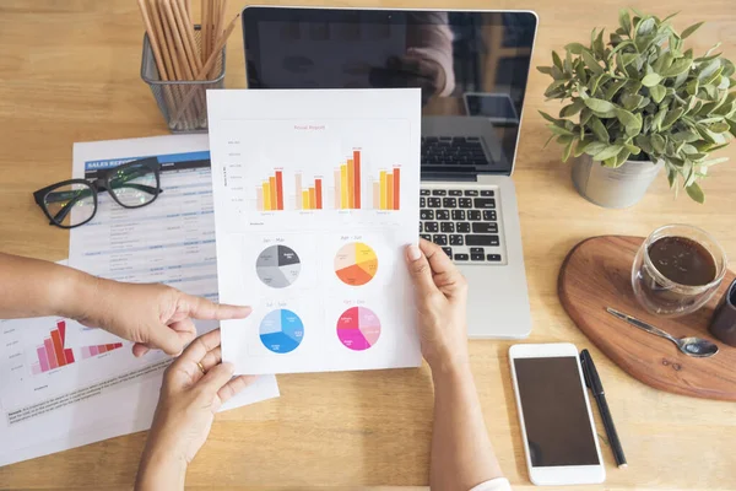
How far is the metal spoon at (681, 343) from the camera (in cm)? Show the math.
Edges: (605, 310), (718, 348)
True span across the line of sight ~ 15.3 cm
Apparent span = sqrt((718 - 605)**2 + (348 - 310)**2) = 119 px
Focal length ~ 670 px
Depth = focal length * true span / apparent span = 670 * 15.3 / 119 = 86.1 cm
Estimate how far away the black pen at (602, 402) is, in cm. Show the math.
Edges: (582, 349), (621, 466)
True span across the line of sight ~ 15.4 cm
Apparent span = sqrt((621 - 582)**2 + (466 - 349)**2) = 123 px
Depth = focal length * true span / apparent span = 670 * 15.4 / 123 = 83.9 cm
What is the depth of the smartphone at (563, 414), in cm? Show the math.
Edges: (544, 343), (568, 484)
True span across the line of sight ~ 17.7 cm
Apparent span = sqrt((568 - 544)**2 + (484 - 343)**2) = 143 px
Depth = focal length * true span / apparent span = 670 * 17.7 / 143 = 82.9 cm
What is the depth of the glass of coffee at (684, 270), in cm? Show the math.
Edges: (630, 270), (726, 270)
True span across the line of sight ~ 12.4 cm
Apparent span = 726 - 630 = 96 px
Depth = focal length * true span / apparent span = 670 * 12.4 / 96 = 86.5 cm
